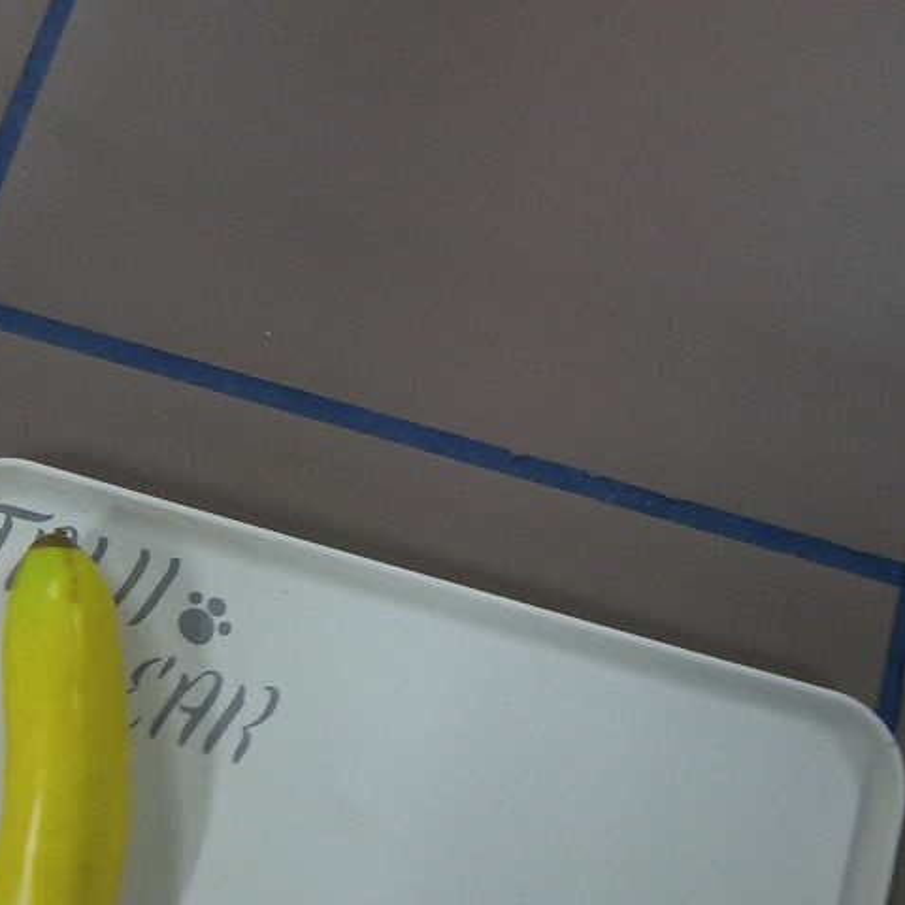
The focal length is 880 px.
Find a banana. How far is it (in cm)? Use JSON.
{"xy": [65, 821], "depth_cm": 28.5}
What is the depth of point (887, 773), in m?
0.325
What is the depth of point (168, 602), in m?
0.331
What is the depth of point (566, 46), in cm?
37.6
